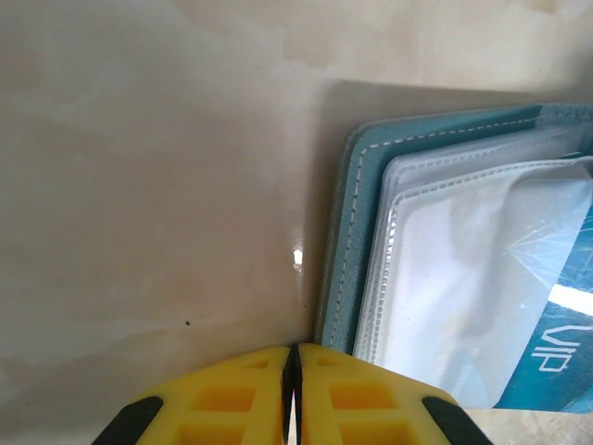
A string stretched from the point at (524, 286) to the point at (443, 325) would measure 1 inch.
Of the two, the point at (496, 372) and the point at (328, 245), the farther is the point at (496, 372).
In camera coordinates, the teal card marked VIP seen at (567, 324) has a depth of 4 inches.
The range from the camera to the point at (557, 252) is 3 inches.
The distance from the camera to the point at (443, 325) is 4 inches.
